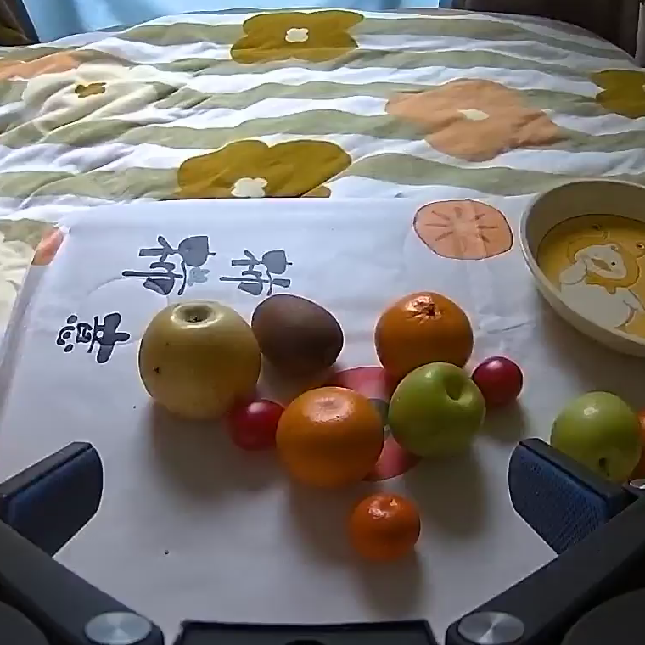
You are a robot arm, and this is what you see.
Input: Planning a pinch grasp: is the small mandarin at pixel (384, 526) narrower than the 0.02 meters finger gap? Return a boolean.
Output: false
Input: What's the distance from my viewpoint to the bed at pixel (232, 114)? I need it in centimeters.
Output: approximately 105.1 centimeters
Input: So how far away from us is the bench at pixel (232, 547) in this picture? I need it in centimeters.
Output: approximately 31.9 centimeters
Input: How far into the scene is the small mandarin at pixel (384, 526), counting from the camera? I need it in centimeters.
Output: approximately 29.8 centimeters
